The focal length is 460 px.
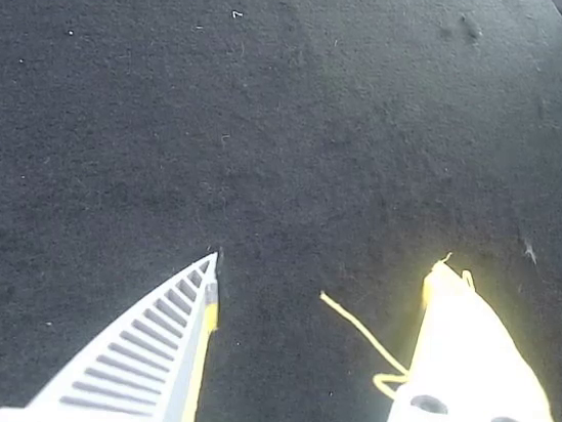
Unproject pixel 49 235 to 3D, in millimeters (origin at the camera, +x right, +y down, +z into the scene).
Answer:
(-99, 10, 199)

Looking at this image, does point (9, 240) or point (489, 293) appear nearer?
point (9, 240)

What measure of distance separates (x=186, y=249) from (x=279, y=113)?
10.0 cm

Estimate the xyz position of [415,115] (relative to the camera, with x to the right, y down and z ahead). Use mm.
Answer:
(89, -64, 308)

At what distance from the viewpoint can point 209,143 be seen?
0.243 m

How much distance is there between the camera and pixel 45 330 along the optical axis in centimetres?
18.5

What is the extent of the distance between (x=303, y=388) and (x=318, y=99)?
0.164 meters

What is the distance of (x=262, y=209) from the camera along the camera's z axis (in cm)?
23.9

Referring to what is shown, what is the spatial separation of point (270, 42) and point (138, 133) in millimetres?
109

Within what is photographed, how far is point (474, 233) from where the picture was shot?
11.25 inches

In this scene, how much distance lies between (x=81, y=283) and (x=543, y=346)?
0.248 meters

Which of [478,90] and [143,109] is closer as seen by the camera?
[143,109]

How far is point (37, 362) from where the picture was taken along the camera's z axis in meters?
0.180

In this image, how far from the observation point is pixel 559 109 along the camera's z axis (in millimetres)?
374

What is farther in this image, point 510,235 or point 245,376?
point 510,235

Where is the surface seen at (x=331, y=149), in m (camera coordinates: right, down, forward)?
(0.029, -0.036, 0.271)

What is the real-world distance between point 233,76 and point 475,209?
170 millimetres

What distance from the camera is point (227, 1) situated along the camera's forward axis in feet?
0.947

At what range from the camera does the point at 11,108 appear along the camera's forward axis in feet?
0.702

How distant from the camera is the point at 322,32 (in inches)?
12.12

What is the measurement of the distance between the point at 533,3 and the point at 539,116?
0.141m
